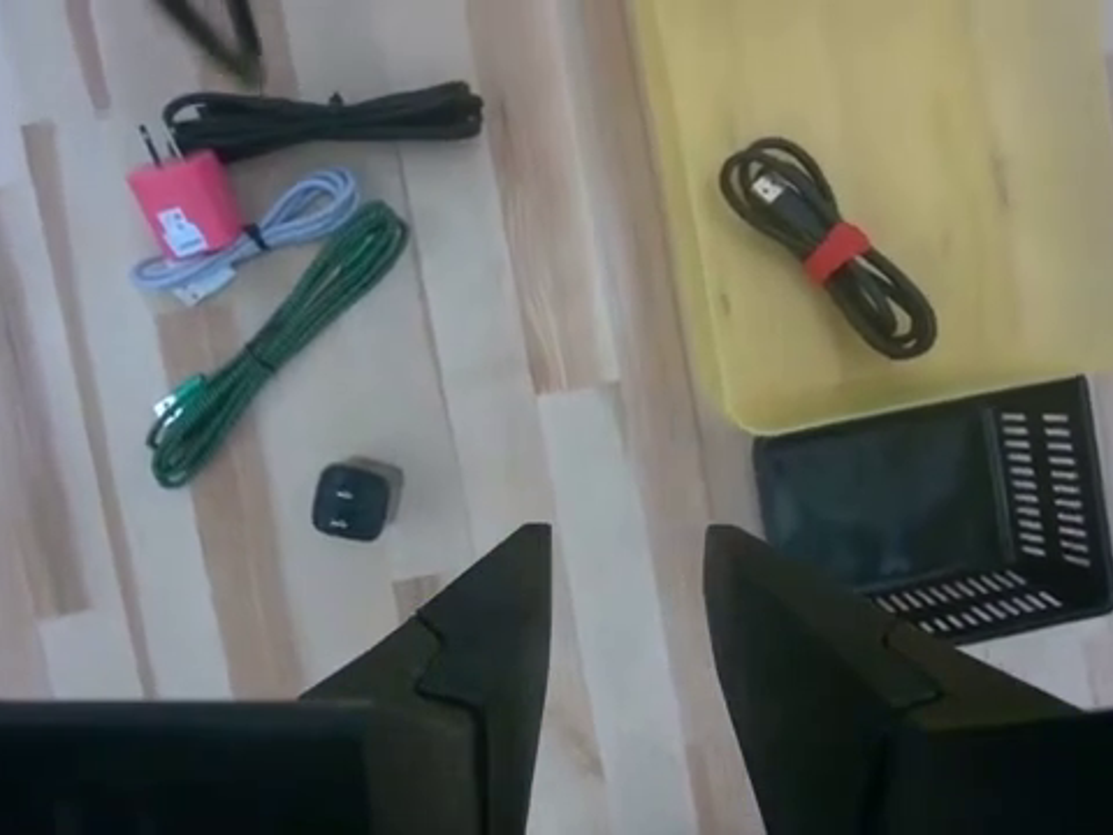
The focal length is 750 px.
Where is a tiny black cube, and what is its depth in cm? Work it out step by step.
Location: (355, 502)
Edges: (348, 539), (365, 457)
Span in the image = √((365 − 348)² + (539 − 457)²) = 84 px
Physical span ≈ 3.7 cm
Depth = focal length × physical span / span in the image = 750 × 3.7 / 84 = 33.0 cm
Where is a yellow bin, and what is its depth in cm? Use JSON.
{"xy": [975, 140], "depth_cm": 38.0}
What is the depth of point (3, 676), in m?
0.37
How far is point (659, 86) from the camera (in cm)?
37.2
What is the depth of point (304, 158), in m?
0.37
